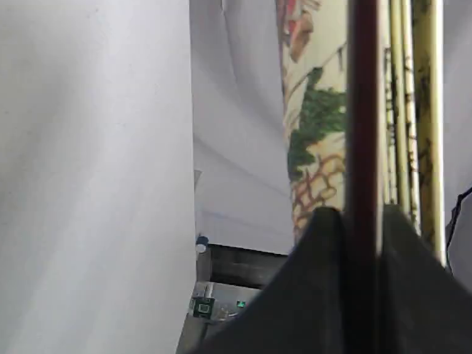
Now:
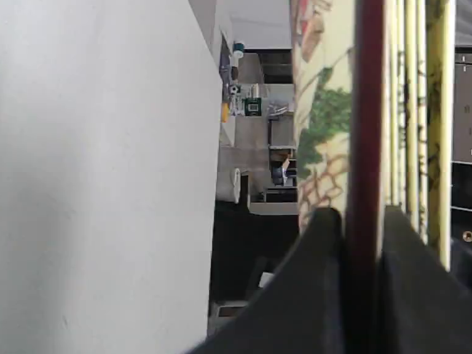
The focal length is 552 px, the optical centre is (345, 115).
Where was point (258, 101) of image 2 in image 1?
[210, 302]
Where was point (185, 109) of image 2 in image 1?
[163, 305]
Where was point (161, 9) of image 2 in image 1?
[174, 204]
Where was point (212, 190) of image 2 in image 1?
out of view
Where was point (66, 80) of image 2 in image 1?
[94, 266]
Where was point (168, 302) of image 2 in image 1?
out of view
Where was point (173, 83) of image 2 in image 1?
[162, 277]
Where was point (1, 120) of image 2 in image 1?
[42, 301]
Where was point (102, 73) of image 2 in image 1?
[119, 262]
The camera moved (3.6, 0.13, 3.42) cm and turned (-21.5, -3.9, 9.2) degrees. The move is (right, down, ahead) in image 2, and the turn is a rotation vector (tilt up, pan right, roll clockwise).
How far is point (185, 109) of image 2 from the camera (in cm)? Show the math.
Match in image 1: (163, 305)
Lens distortion: small
With the camera's turn undone = (163, 305) rotated by (21.5, 3.9, -9.2) degrees = (228, 112)
Disparity in x = 228 - 185 = 43 px
Pixels from centre = 228 - 345 = -117 px
Depth = (focal length × move right - pixels from centre × move ahead) / disparity = (552 × 3.6 - (-117) × 3.42) / 43 = (1987.2 - (-400.14)) / 43 = 2387.34 / 43 = 55.5 cm
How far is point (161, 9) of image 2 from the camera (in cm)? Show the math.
Match in image 1: (174, 204)
Lens distortion: small
With the camera's turn undone = (174, 204) rotated by (21.5, 3.9, -9.2) degrees = (214, 19)
Disparity in x = 214 - 161 = 53 px
Pixels from centre = 214 - 345 = -131 px
Depth = (focal length × move right - pixels from centre × move ahead) / disparity = (552 × 3.6 - (-131) × 3.42) / 53 = (1987.2 - (-448.02)) / 53 = 2435.22 / 53 = 45.9 cm
